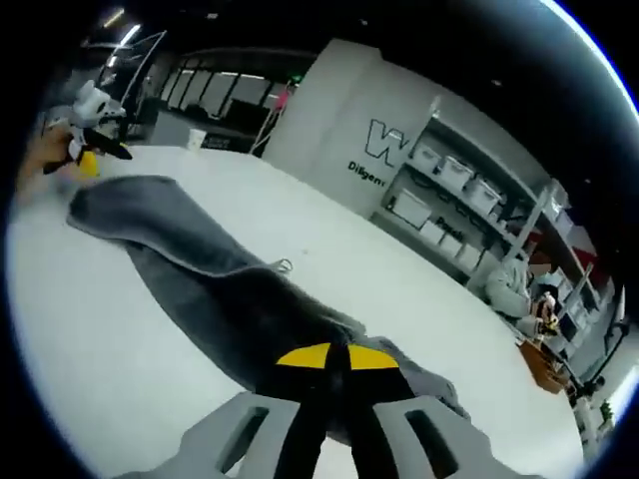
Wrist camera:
* **camera depth of the surface at column 259, row 377:** 6 inches.
* **camera depth of the surface at column 485, row 212:** 65 inches.
* **camera depth of the surface at column 410, row 411:** 2 inches.
* **camera depth of the surface at column 372, row 315:** 14 inches.
* **camera depth of the surface at column 281, row 162:** 101 inches.
* **camera depth of the surface at column 447, row 188:** 66 inches.
